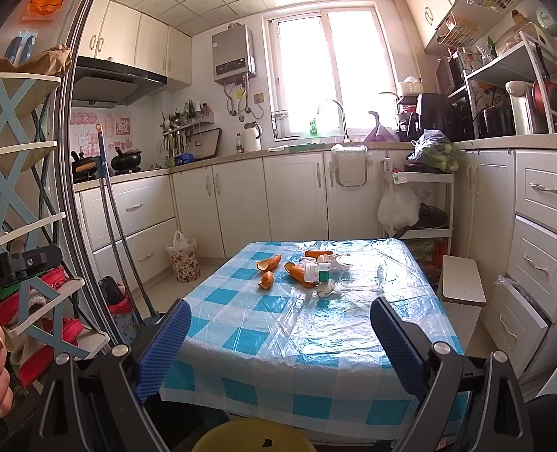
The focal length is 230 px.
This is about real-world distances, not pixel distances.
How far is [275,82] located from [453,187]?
166.0 cm

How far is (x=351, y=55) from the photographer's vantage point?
155.3 centimetres

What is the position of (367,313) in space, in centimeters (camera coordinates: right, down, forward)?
(14.8, 14.4, 35.0)

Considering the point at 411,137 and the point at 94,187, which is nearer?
the point at 94,187

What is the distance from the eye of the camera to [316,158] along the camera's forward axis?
1.309 m

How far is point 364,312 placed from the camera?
35.3cm

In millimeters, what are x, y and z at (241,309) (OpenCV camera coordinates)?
(-69, 153, 406)

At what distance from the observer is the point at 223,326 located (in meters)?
0.354

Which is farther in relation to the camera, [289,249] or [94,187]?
[94,187]

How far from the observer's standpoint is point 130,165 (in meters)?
1.447

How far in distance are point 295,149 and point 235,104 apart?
958 millimetres

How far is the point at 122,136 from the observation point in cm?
164.9

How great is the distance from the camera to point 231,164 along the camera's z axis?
1467 millimetres

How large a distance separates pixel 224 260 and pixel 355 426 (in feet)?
5.041

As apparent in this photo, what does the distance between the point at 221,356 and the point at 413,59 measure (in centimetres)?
222.1

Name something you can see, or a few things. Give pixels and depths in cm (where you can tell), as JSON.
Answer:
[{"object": "small white bottle", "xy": [311, 274], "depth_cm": 44.1}, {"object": "clear plastic wrapper", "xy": [361, 276]}, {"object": "blue-checked table", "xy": [281, 348], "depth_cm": 29.4}, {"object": "trolley", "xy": [421, 233], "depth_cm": 98.6}]

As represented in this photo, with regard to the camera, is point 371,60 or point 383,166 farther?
point 371,60

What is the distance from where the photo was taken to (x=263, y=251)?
2.295 feet
